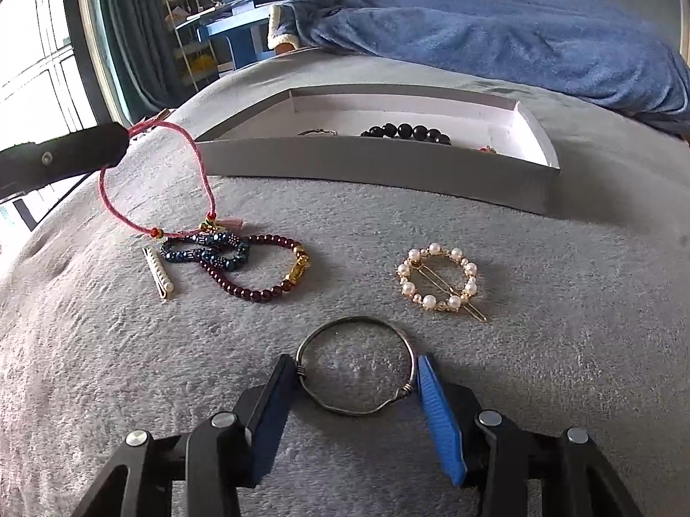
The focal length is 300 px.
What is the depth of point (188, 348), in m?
0.129
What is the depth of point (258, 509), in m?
0.082
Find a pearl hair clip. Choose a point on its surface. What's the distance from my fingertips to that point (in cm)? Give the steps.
Where the fingertips would meet: pixel (356, 371), depth ≈ 12.9 cm
Pearl hair clip: pixel (457, 299), depth ≈ 13.0 cm
Forward = object depth − fingertip depth = 13.0 − 12.9 = 0.1 cm
Right of the fingertips ≈ 4.5 cm
Down from the fingertips ≈ -3.1 cm
Total distance = √(forward² + right² + down²) = √(0.1² + 4.5² + (-3.1)²) = 5.5 cm
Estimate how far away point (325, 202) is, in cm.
19.7
